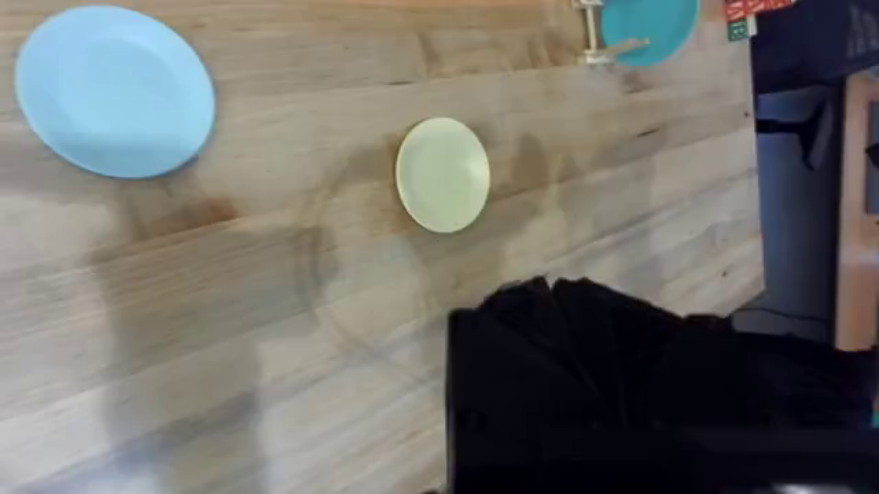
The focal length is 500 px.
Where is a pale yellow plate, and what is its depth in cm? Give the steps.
Location: (442, 174)
Edge pixels: (442, 117), (442, 232)
Apparent span = 232 - 117 = 115 px
Actual span ≈ 11.5 cm
Depth = focal length · actual span / apparent span = 500 · 11.5 / 115 = 50.0 cm
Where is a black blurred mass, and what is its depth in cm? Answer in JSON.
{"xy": [646, 384], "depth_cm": 13.7}
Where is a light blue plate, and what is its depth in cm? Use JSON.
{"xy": [116, 91], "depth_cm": 34.3}
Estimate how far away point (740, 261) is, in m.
0.900
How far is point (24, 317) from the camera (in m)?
0.323
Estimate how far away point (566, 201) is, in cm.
61.9
